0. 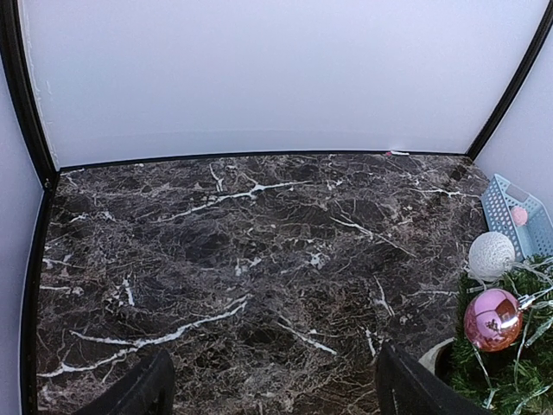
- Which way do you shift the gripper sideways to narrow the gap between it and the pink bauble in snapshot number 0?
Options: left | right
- right
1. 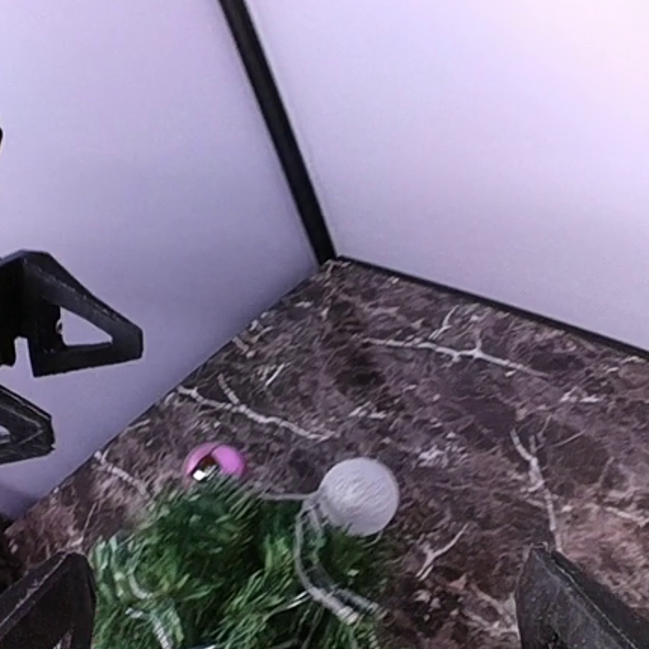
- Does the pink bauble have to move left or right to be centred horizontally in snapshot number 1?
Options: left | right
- right
